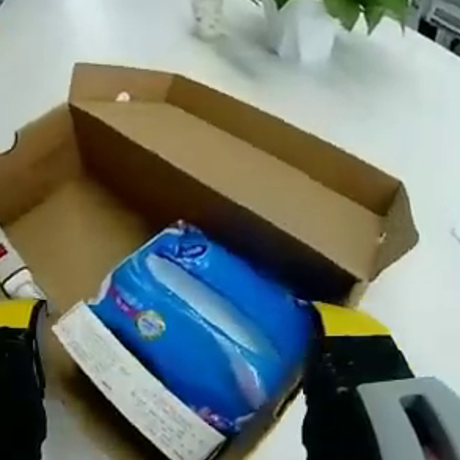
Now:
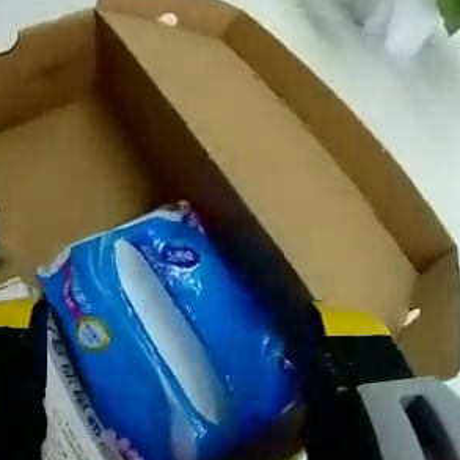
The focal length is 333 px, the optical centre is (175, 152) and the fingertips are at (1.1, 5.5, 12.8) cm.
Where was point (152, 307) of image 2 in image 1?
[187, 289]
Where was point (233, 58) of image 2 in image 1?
[182, 114]
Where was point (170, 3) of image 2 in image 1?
[121, 84]
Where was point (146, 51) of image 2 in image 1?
[121, 122]
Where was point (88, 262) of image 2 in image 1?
[129, 275]
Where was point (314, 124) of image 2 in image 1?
[263, 143]
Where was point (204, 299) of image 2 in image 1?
[221, 271]
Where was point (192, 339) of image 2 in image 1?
[225, 303]
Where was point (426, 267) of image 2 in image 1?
[385, 210]
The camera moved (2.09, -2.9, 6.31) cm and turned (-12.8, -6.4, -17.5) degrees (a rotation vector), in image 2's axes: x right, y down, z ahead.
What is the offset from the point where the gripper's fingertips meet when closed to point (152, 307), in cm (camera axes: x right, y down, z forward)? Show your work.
Match in image 1: (187, 289)
Lens distortion: large, but it has little effect on this depth
With the camera's turn undone = (187, 289) rotated by (12.8, 6.4, 17.5) degrees = (194, 212)
Disparity in y = 212 - 307 = -95 px
Pixels from centre = 212 - 152 = 60 px
Depth = (focal length × move down - pixels from centre × move ahead) / disparity = (333 × (-2.9) - 60 × 6.31) / (-95) = (-965.7 - 378.6) / (-95) = -1344.3 / (-95) = 14.2 cm
Right of the camera ≈ -1.1 cm
Down from the camera ≈ 7.2 cm
Offset = (right, down, depth) - fingertips = (-1.1, 7.2, 14.2) - (1.1, 5.5, 12.8) = (-2.2, 1.7, 1.4) cm
If I closed now, would that point be between the fingertips? maybe
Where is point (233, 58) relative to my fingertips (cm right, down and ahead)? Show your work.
Match in image 1: (182, 114)
Lens distortion: too large to triangulate
Estimated depth ≈ 30.2 cm
Right of the camera ≈ 5.4 cm
Down from the camera ≈ -8.9 cm
Offset = (right, down, depth) - fingertips = (5.4, -8.9, 30.2) - (1.1, 5.5, 12.8) = (4.3, -14.4, 17.4) cm
If I closed now, would that point be between the fingertips? no
